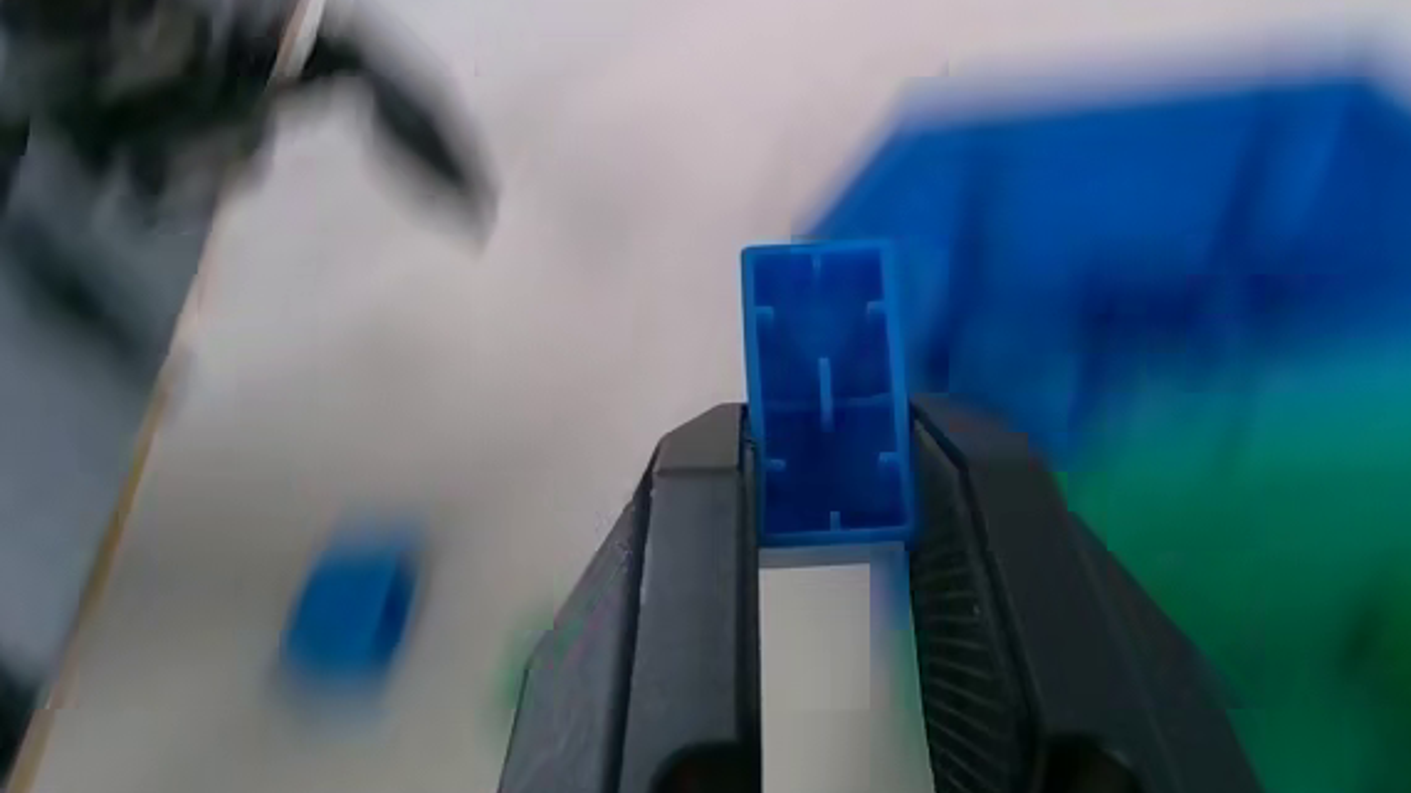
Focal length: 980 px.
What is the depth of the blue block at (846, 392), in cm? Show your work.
Actual size: about 1.5 cm
Opposite edges: (750, 398), (906, 389)
Size in pixels = sqrt((906 - 750)^2 + (398 - 389)^2) = 156 px
Distance from the camera = focal length * actual size / size in pixels = 980 * 1.5 / 156 = 9.4 cm
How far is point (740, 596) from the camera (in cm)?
6.6
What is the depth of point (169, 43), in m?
0.231
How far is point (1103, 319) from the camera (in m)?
0.298
